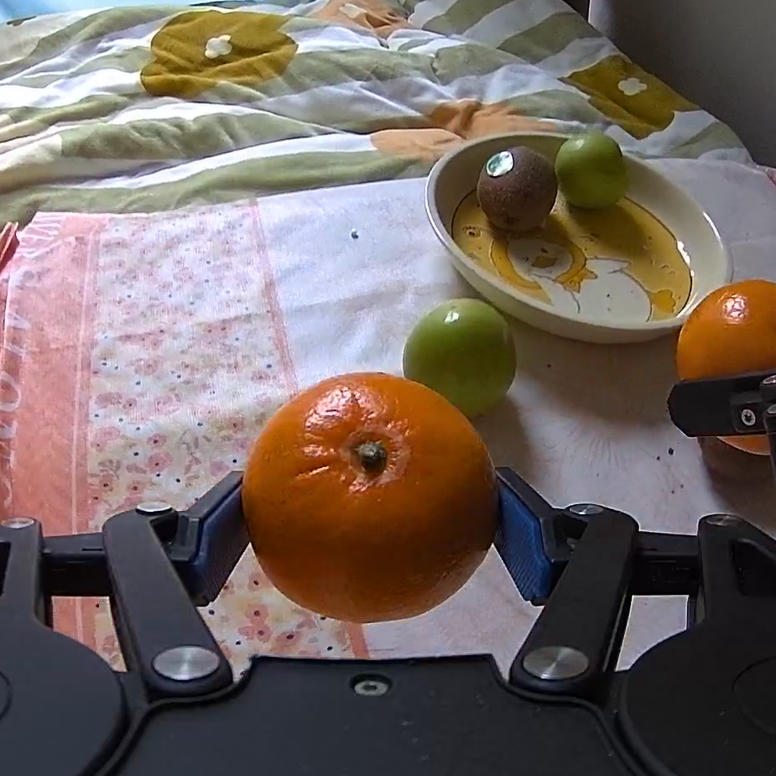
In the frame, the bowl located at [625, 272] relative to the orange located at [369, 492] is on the right.
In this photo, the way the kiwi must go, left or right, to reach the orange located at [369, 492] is left.
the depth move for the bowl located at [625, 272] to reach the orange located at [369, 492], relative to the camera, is closer
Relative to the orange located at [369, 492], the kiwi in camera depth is farther.
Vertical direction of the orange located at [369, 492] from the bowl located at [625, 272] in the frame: down
